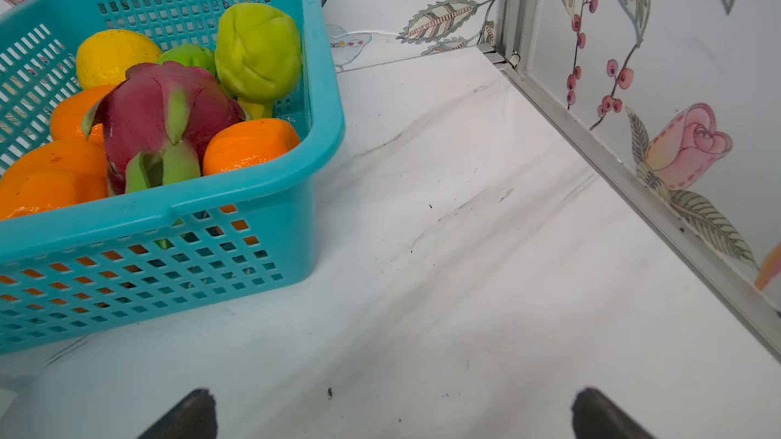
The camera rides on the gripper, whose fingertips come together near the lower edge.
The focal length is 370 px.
lateral correction for the fruit located at [164, 113]: left
jaw tips to the teal basket located at [107, 276] forward along the approach axis (inches): 3
axial distance tip to the fruit located at [164, 113] (inches): 6
the teal basket located at [107, 276] sideways distance from gripper (inches; positive means left): 5
